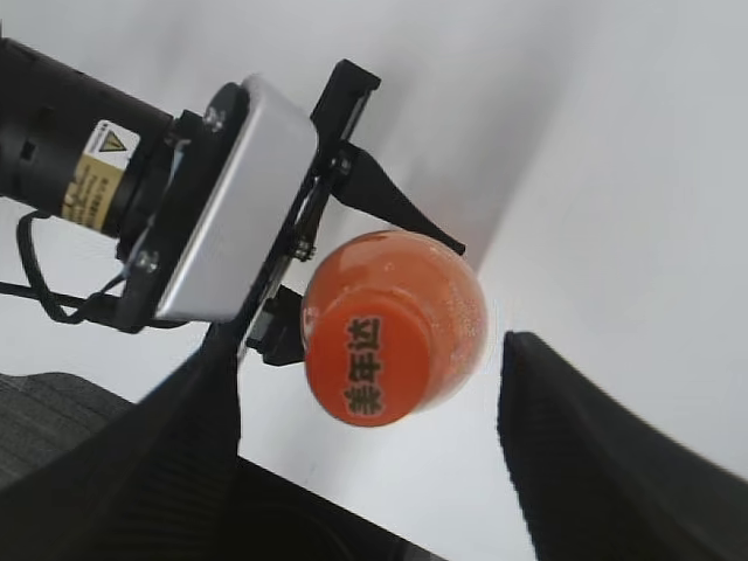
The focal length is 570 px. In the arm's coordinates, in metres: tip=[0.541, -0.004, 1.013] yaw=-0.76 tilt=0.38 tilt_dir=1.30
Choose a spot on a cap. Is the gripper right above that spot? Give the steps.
Cap: at (368, 359)
Spot straight below the gripper: (374, 372)
Offset right in the picture ≈ -0.001 m
Offset up in the picture ≈ 0.002 m
Picture right, in the arm's axes = (cos(yaw), sin(yaw)) = (cos(-0.76), sin(-0.76)) = (0.725, -0.689)
Picture up, in the arm's axes = (-sin(yaw), cos(yaw)) = (0.689, 0.725)
Move = offset right · picture right + offset up · picture up = -0.001 · (0.725, -0.689) + 0.002 · (0.689, 0.725) = (0.001, 0.002) m
Goal = tip + move = (0.541, -0.004) + (0.001, 0.002) = (0.542, -0.002) m
Length of the move = √(0.001² + 0.002²) = 0.002 m
Lined up (within 0.02 m)? 0.002 < 0.02, so yes
